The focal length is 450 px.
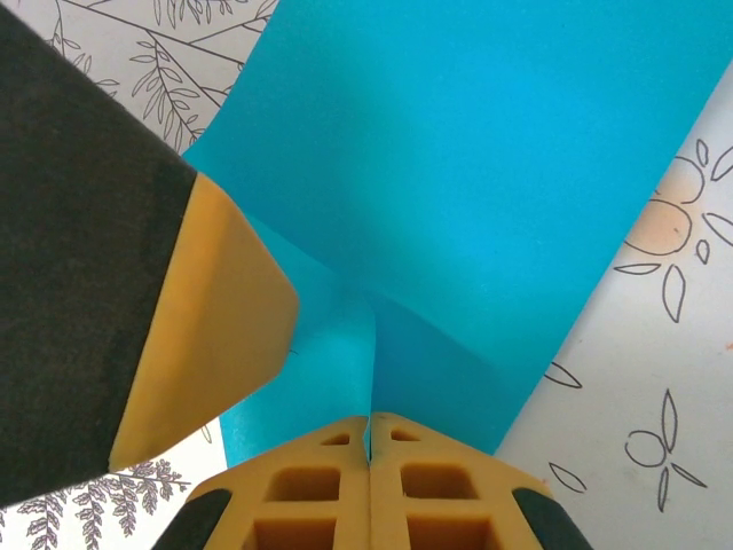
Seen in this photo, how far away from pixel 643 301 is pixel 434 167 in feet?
0.160

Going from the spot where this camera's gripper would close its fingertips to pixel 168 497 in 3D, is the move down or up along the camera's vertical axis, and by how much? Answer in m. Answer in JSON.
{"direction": "down", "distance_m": 0.020}

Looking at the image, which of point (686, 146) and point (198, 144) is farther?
point (198, 144)

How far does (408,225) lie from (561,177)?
3.2cm

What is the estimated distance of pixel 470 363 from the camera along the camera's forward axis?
91 millimetres

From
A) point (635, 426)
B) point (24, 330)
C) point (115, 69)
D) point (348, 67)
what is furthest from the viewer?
point (115, 69)

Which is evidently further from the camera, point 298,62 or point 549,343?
point 298,62

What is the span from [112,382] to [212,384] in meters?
0.014

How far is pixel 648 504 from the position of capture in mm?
82

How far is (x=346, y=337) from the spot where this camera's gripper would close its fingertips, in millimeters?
22

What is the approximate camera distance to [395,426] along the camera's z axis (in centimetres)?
8.4

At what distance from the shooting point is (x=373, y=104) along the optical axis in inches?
4.03

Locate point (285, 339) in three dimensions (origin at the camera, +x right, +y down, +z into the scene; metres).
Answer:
(-0.015, 0.012, 0.084)

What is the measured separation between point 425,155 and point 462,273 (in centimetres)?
2.7

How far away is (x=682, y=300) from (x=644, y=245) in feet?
0.040

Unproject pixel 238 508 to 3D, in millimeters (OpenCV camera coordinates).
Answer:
(-17, 31, 60)

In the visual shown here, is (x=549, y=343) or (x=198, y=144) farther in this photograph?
(x=198, y=144)

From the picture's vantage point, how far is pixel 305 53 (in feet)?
0.357

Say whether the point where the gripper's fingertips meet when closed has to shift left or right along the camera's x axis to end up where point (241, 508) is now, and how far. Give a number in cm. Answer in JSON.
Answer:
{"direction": "left", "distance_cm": 1.8}

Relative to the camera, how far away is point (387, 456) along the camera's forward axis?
7.4cm

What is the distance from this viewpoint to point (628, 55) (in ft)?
0.289

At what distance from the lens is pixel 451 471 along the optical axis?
0.072 m

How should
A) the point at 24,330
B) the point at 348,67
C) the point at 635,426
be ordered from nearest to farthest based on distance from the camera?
the point at 24,330
the point at 635,426
the point at 348,67

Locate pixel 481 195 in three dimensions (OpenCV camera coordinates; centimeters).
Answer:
(2.4, -1.6, 9.4)

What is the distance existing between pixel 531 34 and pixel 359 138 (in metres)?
0.042

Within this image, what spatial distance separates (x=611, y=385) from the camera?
0.280ft

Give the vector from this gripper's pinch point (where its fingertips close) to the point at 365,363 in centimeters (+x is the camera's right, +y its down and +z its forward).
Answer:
(-0.1, -1.5, 0.3)
